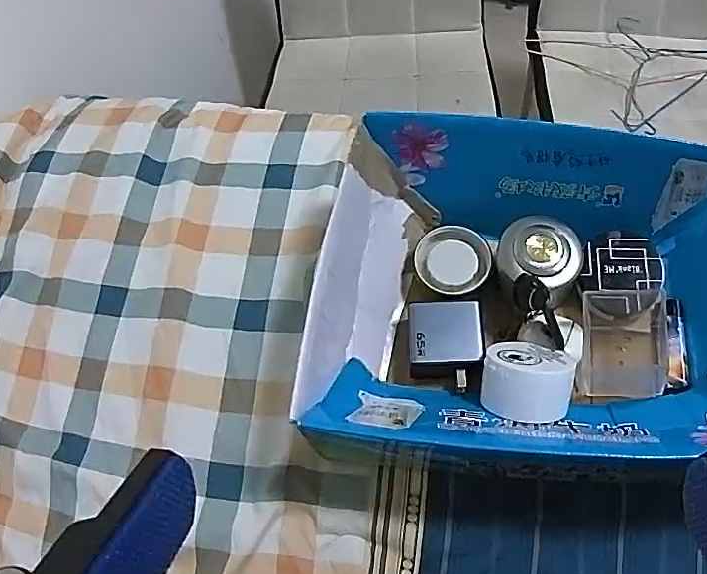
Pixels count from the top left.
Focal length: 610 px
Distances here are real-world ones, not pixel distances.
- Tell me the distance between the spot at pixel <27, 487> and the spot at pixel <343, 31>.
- I get 1010 millimeters.
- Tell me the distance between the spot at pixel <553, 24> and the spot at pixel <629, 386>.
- I get 895 millimeters.
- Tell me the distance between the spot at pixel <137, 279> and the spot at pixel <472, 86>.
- I get 747 millimeters.
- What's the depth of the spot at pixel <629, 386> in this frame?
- It's 457 millimeters away.
